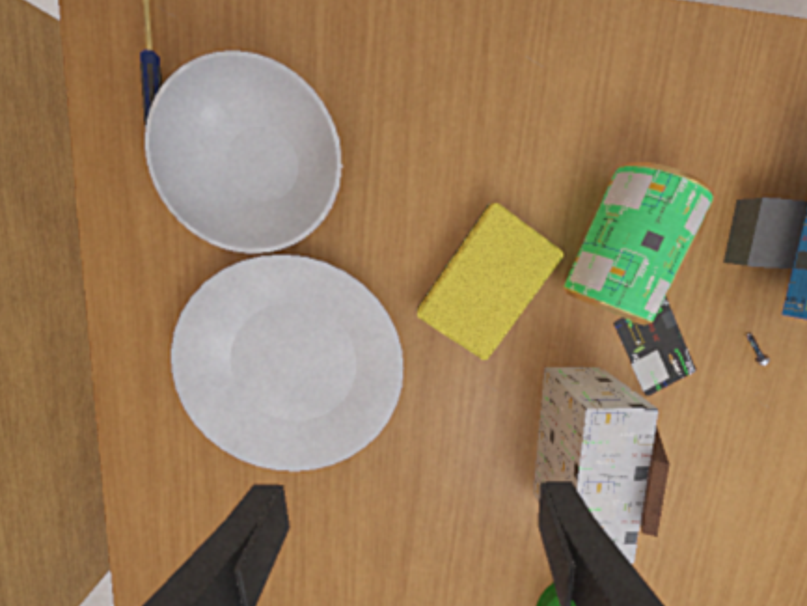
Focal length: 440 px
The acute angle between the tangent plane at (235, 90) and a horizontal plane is 39 degrees.
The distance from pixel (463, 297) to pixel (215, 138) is 229 millimetres.
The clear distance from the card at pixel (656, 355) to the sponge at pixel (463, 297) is 85 millimetres.
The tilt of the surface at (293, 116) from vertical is 59 degrees.
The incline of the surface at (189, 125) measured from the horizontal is 42 degrees.
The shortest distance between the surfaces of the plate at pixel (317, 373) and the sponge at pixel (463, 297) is 23 millimetres.
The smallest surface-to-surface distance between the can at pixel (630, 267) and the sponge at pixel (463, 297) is 11 millimetres.
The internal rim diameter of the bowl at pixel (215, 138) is 128 millimetres.
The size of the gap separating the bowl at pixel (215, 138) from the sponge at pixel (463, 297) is 102 millimetres.
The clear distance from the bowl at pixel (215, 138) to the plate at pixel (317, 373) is 10 millimetres.
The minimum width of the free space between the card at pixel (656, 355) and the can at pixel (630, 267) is 16 millimetres.
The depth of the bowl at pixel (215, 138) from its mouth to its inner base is 42 millimetres.
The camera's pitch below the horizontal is 80 degrees.
